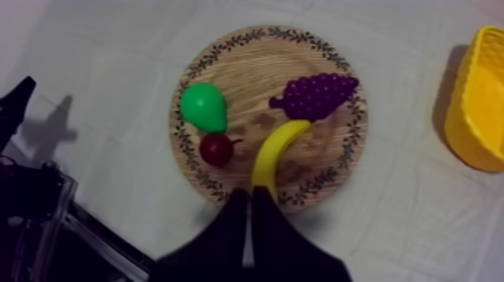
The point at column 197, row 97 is 2.3 in above the work surface.
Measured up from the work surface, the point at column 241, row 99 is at 0.0 in.
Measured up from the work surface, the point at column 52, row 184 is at 1.2 in.
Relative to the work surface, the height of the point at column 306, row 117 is 1.0 in.
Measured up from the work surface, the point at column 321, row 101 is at 1.8 in.
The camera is 16.7 in above the work surface.
